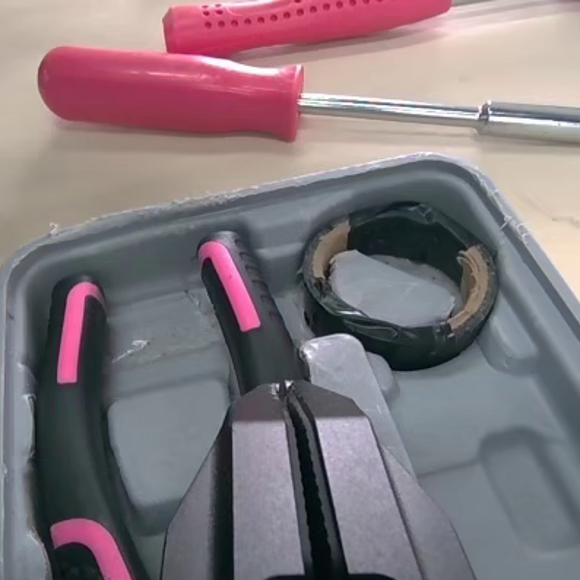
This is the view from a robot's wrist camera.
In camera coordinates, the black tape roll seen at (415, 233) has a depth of 146 mm.
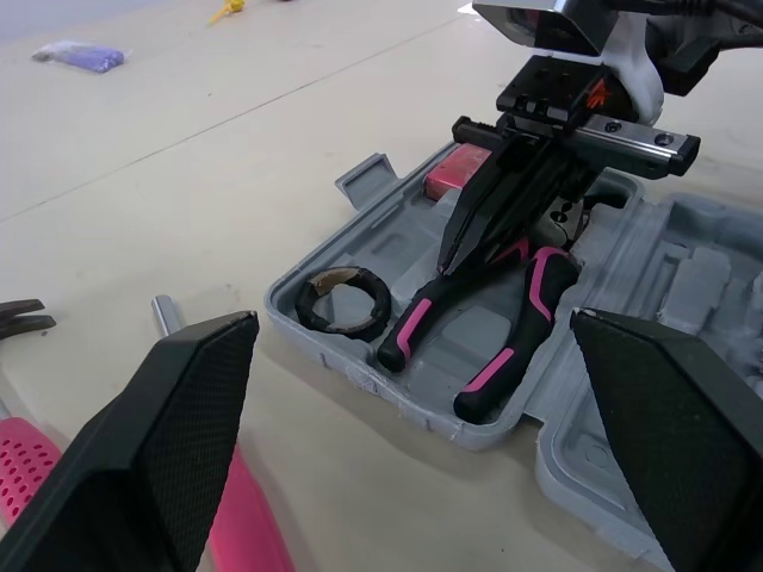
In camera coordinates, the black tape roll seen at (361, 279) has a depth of 229 mm.
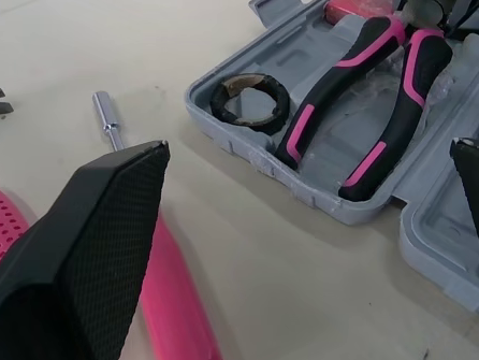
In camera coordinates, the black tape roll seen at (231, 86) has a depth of 247 mm.
